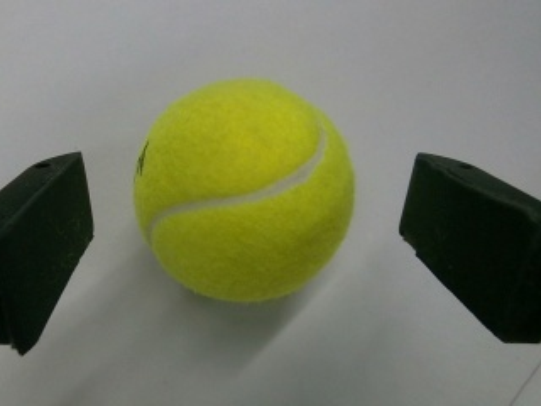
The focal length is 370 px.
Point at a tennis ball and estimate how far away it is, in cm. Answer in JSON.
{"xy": [244, 183], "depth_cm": 8.3}
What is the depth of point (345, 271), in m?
0.142
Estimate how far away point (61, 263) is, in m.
0.082
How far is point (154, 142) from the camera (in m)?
0.096
